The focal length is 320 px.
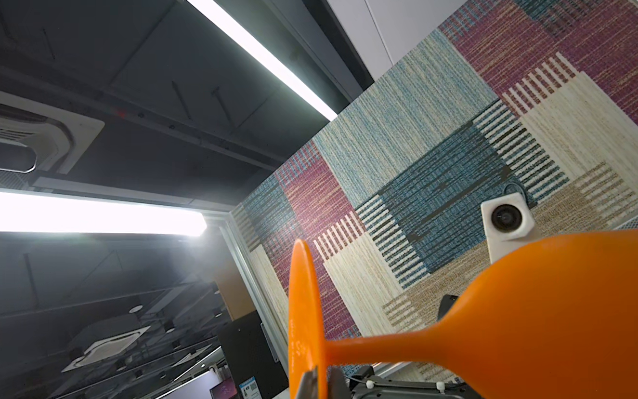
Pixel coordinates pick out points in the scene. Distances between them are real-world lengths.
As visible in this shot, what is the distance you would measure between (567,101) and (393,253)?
1.509 ft

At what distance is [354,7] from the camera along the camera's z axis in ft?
7.10

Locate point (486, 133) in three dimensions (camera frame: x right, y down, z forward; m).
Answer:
(0.367, -0.135, 0.710)

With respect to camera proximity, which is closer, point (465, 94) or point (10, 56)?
point (465, 94)

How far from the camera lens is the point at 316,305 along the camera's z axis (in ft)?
0.34

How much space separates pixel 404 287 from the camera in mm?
749

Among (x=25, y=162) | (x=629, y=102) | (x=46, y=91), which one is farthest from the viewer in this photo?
(x=46, y=91)

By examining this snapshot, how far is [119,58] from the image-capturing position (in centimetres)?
221.9

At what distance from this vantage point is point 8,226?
476 mm

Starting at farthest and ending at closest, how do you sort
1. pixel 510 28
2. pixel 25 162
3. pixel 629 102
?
pixel 510 28
pixel 629 102
pixel 25 162

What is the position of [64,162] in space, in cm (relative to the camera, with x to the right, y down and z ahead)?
(-149.6, -20.1, 191.7)

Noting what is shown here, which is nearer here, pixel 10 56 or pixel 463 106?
pixel 463 106

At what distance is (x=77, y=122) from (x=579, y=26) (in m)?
2.17

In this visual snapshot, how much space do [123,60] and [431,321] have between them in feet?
8.17

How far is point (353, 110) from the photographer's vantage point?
2.737ft

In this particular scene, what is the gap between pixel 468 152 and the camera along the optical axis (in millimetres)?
720

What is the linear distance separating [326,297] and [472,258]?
353 mm

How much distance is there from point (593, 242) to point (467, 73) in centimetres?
71.7

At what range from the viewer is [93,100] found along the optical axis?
1.93 metres

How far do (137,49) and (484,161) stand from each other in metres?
2.41

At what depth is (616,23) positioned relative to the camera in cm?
63.4

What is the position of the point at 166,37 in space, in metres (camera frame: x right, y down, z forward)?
(-1.095, -1.082, 2.346)

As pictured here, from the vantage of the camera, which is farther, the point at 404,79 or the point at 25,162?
the point at 404,79
